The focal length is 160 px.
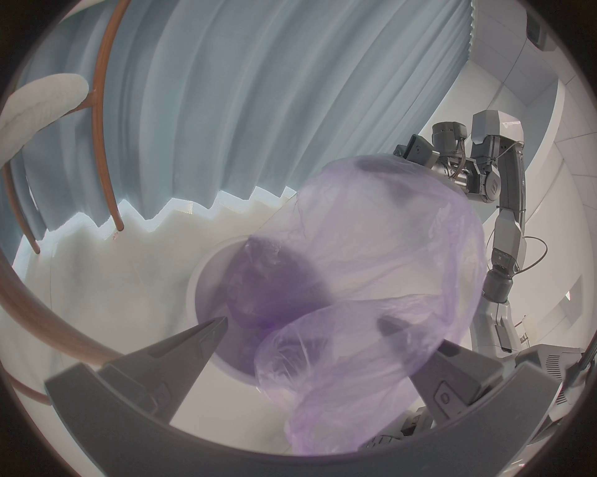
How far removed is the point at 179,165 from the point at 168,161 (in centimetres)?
4.3

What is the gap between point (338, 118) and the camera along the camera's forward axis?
66.1cm

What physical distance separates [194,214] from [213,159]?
0.738 feet

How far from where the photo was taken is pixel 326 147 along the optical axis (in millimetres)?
769

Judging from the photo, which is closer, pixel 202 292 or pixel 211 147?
pixel 202 292

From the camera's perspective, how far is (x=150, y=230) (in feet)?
1.299

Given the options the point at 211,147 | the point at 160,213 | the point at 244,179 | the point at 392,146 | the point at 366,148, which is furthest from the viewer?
the point at 392,146

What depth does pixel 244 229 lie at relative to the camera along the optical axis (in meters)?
0.598

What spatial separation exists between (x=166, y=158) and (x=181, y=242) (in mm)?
260

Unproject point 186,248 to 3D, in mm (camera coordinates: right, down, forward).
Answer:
(-343, 28, 430)

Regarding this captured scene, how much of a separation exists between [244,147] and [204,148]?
16.0cm

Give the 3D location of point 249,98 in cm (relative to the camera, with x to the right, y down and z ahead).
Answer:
(-15.8, -45.3, 40.0)

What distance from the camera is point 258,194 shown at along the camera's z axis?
0.800 metres

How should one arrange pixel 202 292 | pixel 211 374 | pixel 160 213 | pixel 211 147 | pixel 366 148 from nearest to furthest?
pixel 202 292
pixel 211 374
pixel 211 147
pixel 160 213
pixel 366 148

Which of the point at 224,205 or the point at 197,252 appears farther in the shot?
the point at 224,205

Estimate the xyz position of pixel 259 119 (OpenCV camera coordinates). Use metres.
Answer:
(-0.128, -0.397, 0.450)

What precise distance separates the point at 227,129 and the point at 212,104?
8.2cm

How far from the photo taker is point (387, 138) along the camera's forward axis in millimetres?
1140

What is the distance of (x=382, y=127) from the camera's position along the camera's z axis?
0.961 metres

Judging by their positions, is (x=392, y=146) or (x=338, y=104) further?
(x=392, y=146)

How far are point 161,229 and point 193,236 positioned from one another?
109mm

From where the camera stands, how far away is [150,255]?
0.355 m

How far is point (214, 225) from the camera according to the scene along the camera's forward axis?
1.771 feet
